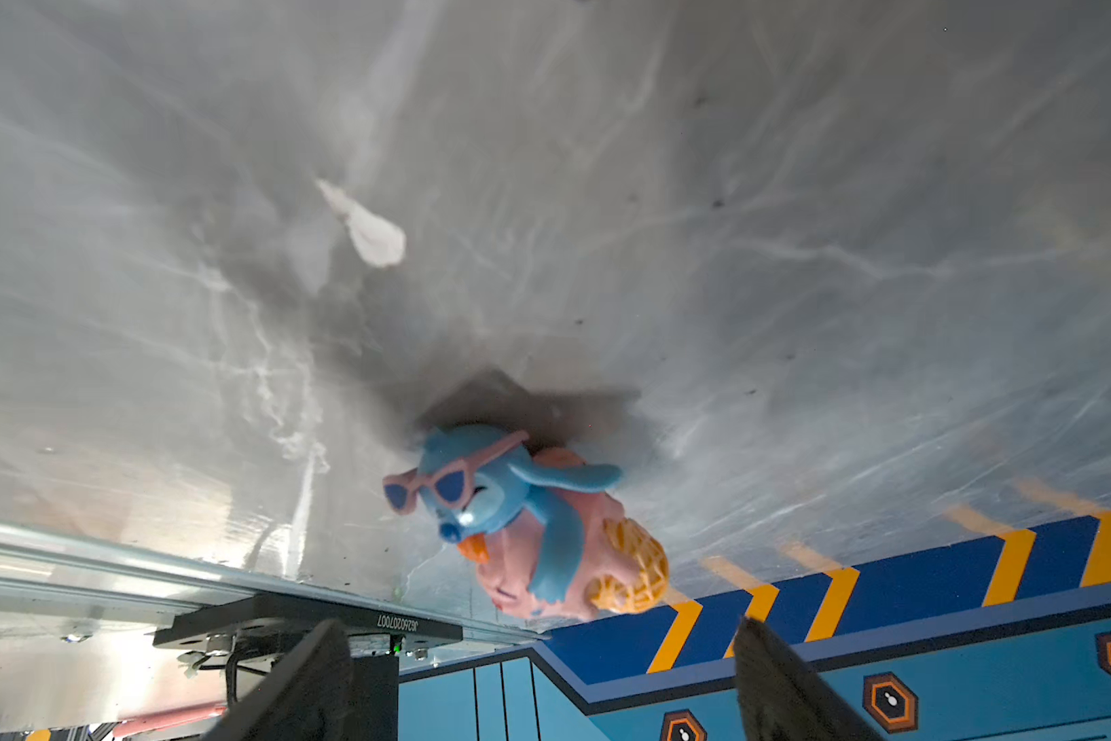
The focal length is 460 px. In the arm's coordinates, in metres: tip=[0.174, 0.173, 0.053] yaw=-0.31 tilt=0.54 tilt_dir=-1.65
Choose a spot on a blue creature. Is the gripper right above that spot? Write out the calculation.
Blue creature: pixel (477, 479)
Spot straight below the gripper: (531, 605)
Error right in the picture: about -0.008 m
Error up in the picture: about 0.023 m
Picture right, in the arm's axes = (cos(yaw), sin(yaw)) = (cos(-0.31), sin(-0.31)) = (0.952, -0.305)
Picture up, in the arm's axes = (-sin(yaw), cos(yaw)) = (0.305, 0.952)
Move = error right * picture right + error up * picture up = -0.008 * (0.952, -0.305) + 0.023 * (0.305, 0.952) = (-0.001, 0.024) m
Target = tip + move = (0.174, 0.173) + (-0.001, 0.024) = (0.173, 0.197) m
Length of the move = sqrt((-0.001)^2 + 0.024^2) = 0.024 m
Lined up (within 0.02 m)? 0.024 >= 0.02, so no
